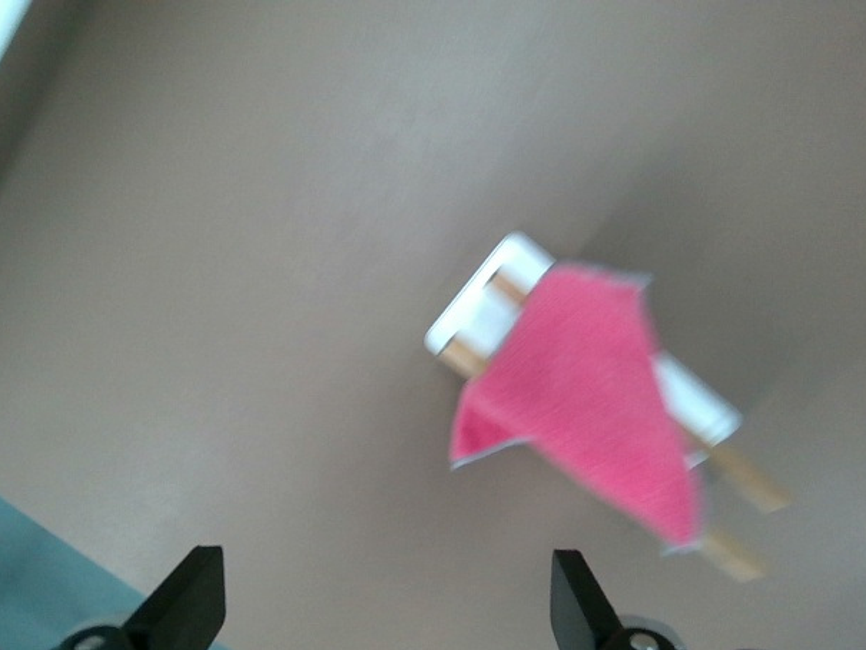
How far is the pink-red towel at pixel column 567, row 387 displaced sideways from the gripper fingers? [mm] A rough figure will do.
85 millimeters right
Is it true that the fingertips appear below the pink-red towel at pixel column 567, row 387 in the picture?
Yes
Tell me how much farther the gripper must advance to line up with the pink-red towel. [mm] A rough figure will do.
135 millimeters
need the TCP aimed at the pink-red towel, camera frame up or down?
Up
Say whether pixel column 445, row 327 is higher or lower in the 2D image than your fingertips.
Higher
